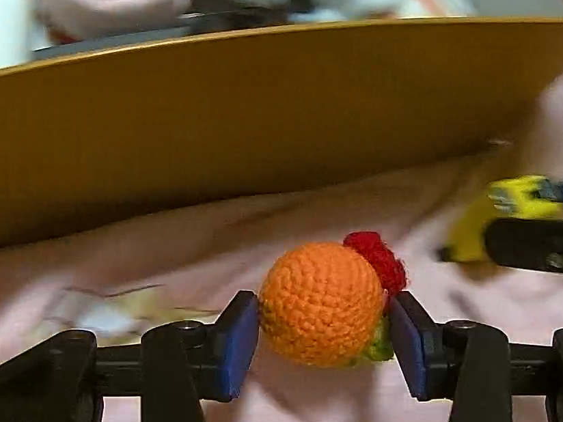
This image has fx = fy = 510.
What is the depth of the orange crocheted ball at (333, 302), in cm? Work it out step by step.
Physical span ~ 3.8 cm
Edges: (324, 242), (344, 366)
Apparent span = sqrt((344 - 324)**2 + (366 - 242)**2) = 126 px
Depth = focal length * physical span / apparent span = 510 * 3.8 / 126 = 15.4 cm
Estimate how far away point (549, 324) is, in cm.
23.2
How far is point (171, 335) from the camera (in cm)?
9.8
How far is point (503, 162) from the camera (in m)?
0.272
